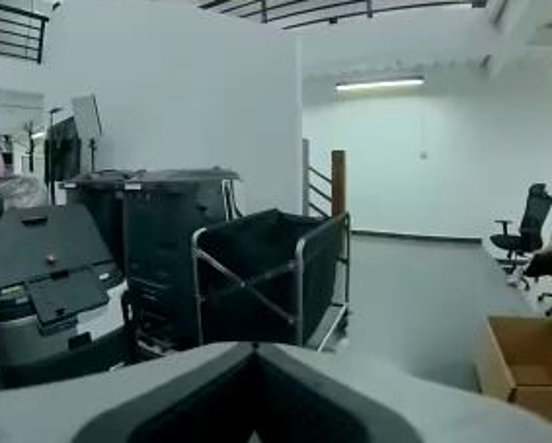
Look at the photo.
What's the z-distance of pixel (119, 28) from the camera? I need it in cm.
236.0 cm

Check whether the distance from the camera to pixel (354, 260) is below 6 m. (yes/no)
yes

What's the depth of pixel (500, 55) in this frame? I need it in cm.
263.7 cm

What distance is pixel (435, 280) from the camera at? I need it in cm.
271.0 cm

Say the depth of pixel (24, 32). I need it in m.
2.979 m

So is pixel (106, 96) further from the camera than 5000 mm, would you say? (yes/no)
no

